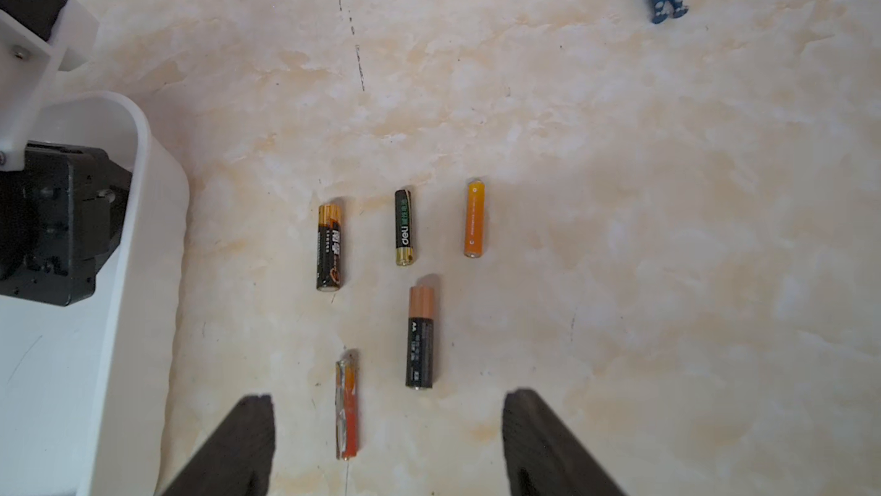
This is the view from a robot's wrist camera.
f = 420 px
how far till the fingertips are even with the orange battery at 475,193
(in m)
0.164

Sideways adjustment for the orange battery at 475,193 in m? Count right as positive.
0.055

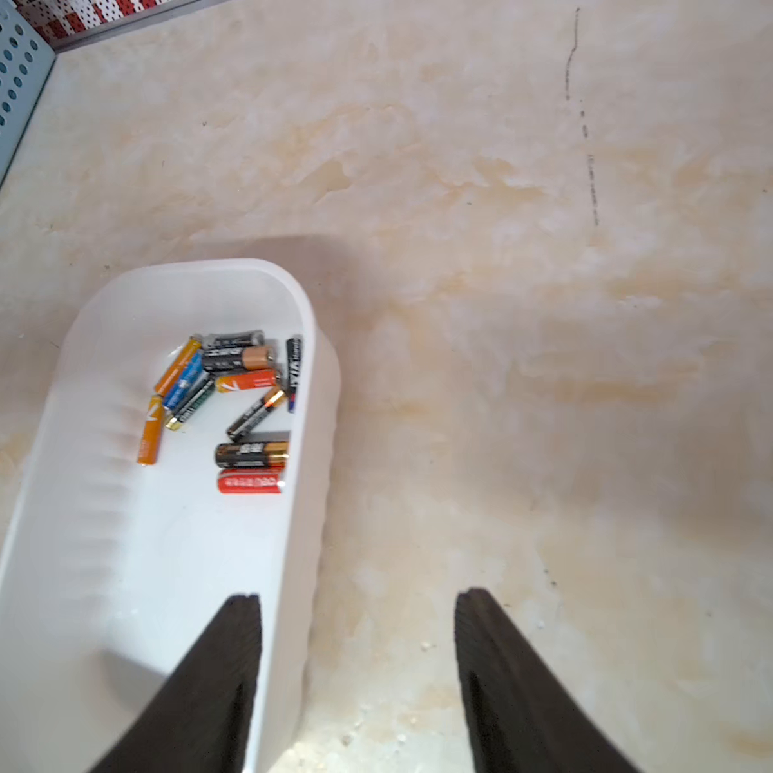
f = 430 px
how far till the fingertips are even with the red battery at 238,481
(in m)
0.138

Sideways adjustment for the red battery at 238,481 in m? Count right as positive.
-0.067

